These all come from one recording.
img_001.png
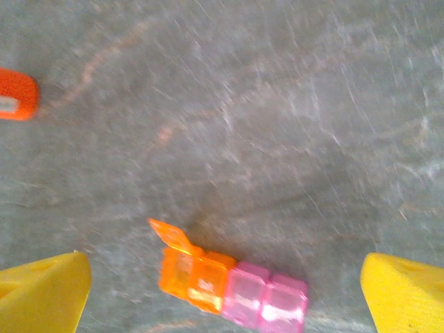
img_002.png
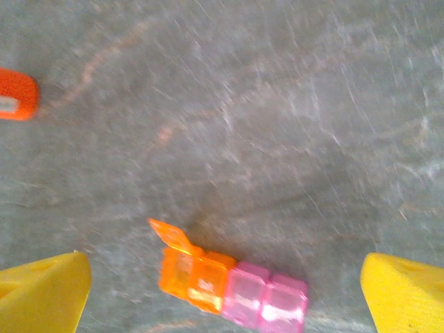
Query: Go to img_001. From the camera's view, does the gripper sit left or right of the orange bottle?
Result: Right
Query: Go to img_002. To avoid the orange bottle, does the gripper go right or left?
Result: Right
